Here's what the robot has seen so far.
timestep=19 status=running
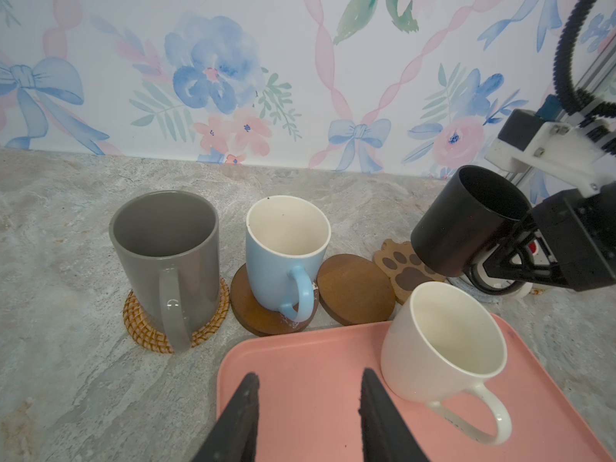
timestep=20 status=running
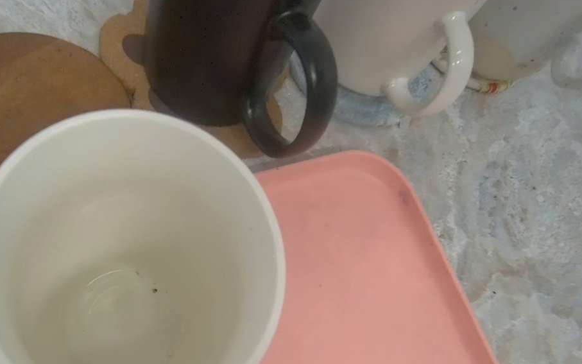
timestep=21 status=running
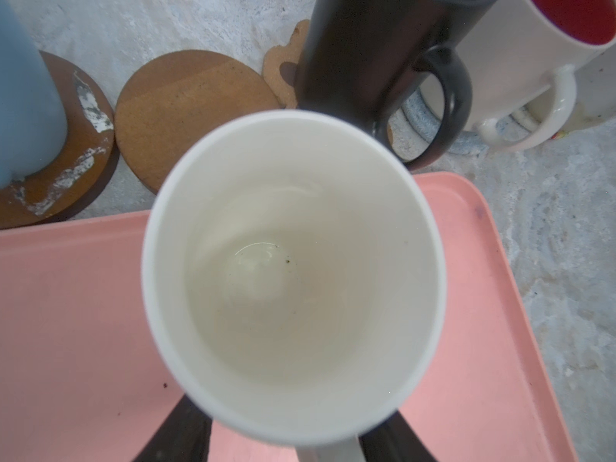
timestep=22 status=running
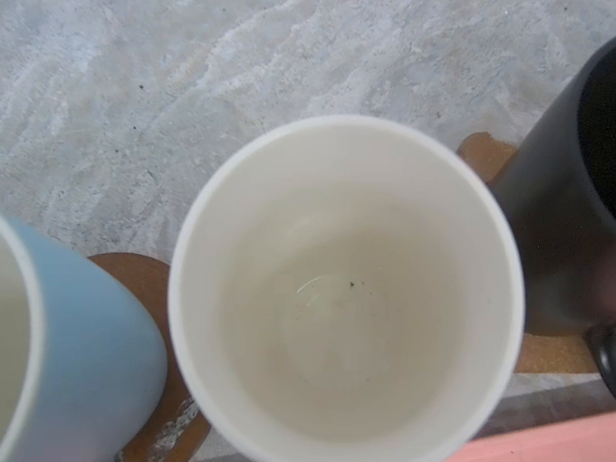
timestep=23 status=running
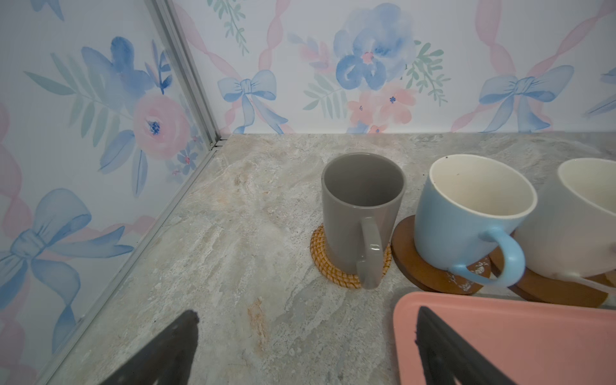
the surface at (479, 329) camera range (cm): 21.8
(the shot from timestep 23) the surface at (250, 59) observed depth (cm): 46.7
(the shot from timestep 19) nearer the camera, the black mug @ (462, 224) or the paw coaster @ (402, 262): black mug
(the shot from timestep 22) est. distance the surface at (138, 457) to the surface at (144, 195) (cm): 12.5
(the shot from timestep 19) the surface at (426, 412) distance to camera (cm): 26.4
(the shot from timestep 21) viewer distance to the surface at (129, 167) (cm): 14.8
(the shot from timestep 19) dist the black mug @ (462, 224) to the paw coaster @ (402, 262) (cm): 13.8
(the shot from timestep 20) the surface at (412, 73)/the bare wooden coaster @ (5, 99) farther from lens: surface at (412, 73)
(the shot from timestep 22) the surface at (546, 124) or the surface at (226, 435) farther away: surface at (546, 124)
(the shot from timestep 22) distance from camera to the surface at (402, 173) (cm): 11.3
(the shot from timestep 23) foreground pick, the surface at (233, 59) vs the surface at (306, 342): surface at (306, 342)
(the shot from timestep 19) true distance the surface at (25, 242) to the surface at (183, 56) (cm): 32.6
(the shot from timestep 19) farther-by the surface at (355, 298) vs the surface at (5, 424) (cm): 14.0
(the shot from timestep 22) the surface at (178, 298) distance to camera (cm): 9.4
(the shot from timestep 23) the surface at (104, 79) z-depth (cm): 33.6
